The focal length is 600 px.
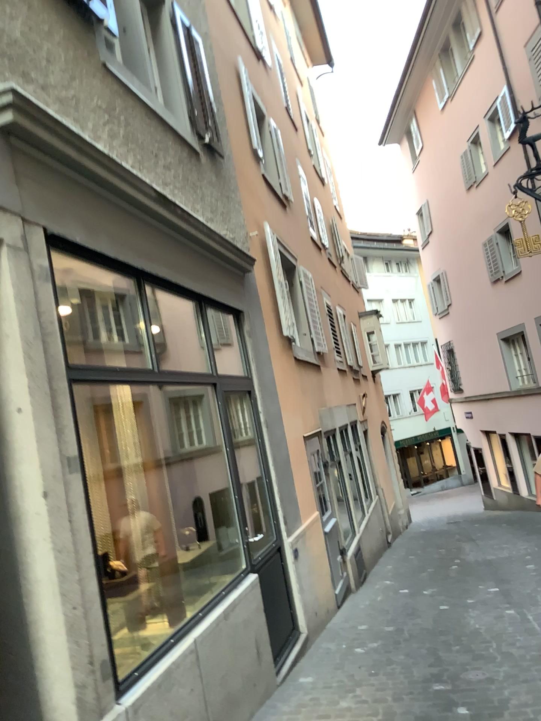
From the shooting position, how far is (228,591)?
4074mm

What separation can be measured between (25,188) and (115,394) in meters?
1.84

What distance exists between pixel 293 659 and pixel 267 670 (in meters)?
0.56

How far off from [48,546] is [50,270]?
1.28m

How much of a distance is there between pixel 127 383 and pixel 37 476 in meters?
0.90

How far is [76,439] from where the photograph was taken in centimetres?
278

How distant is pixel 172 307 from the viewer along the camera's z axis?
15.0 ft

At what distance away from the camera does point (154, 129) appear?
444 centimetres

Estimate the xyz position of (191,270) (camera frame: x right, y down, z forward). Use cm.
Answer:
(-62, -68, 466)

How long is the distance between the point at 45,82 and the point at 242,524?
10.9 feet

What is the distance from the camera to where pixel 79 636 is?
251 centimetres

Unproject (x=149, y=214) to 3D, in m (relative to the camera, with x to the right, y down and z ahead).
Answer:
(-0.82, -0.97, 4.04)

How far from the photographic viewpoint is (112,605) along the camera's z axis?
9.37ft

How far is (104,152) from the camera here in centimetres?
350

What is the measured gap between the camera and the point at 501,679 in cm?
397

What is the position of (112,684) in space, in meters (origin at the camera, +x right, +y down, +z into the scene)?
(-0.71, 1.45, 2.67)

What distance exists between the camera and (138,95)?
4.27 m

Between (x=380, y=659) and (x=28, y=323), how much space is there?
145 inches
